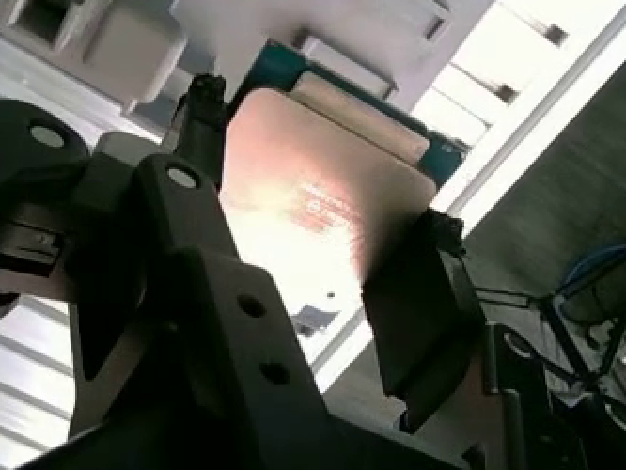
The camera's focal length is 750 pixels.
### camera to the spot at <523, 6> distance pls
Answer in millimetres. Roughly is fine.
~406 millimetres

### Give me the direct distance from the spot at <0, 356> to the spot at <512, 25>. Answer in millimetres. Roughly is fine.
~391 millimetres

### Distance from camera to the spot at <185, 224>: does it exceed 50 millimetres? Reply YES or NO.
YES

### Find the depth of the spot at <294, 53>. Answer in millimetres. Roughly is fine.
~133 millimetres

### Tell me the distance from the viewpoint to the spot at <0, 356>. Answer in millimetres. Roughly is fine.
~504 millimetres

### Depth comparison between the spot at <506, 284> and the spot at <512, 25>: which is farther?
the spot at <506, 284>

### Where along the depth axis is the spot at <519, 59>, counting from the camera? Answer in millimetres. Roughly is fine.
~420 millimetres

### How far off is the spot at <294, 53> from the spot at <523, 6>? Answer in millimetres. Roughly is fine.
~309 millimetres

